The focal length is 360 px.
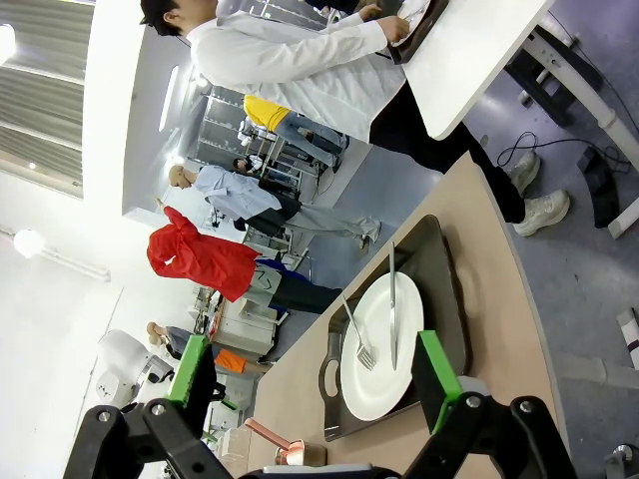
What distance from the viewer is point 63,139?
156.71 inches

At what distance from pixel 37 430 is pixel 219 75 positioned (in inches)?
191.37

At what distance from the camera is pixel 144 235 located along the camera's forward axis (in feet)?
15.269

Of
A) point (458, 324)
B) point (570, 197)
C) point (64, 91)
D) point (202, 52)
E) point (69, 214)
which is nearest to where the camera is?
point (458, 324)

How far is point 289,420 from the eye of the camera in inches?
35.93

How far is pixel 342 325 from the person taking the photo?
0.790 metres

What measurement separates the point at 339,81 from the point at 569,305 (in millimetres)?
1118

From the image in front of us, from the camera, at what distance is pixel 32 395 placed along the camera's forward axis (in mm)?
3274

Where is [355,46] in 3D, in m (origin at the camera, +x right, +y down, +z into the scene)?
(0.094, -0.529, 0.856)

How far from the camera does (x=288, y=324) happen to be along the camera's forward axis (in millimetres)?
4619

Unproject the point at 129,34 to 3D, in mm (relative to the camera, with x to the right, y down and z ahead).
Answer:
(-1884, -2086, 2776)

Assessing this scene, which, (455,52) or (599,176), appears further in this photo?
(599,176)

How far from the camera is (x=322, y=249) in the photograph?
3994 millimetres

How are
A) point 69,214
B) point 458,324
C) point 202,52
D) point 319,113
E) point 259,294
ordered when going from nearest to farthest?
point 458,324 → point 202,52 → point 319,113 → point 259,294 → point 69,214

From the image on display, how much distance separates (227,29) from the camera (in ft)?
2.825

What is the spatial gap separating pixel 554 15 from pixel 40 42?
514.3 centimetres

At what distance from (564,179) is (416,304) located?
1216 mm

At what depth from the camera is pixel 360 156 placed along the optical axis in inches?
149.19

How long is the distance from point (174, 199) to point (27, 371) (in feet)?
10.549

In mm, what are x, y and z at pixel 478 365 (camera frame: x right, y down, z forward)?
(194, 147, 397)

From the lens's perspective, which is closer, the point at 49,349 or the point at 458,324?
the point at 458,324

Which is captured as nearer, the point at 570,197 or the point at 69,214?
the point at 570,197

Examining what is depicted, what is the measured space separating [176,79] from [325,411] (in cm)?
452.2
